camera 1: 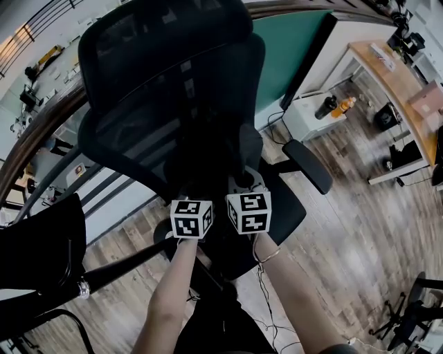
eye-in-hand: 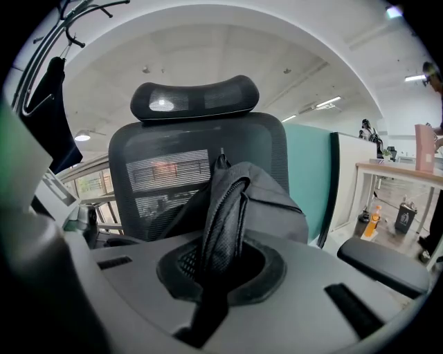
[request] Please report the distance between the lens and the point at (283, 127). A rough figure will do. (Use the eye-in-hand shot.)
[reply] 287 millimetres
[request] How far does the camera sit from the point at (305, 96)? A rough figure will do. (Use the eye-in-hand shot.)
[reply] 2852 millimetres
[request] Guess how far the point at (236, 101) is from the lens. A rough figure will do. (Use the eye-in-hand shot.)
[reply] 262 millimetres
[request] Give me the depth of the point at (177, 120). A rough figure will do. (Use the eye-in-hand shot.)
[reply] 250 millimetres
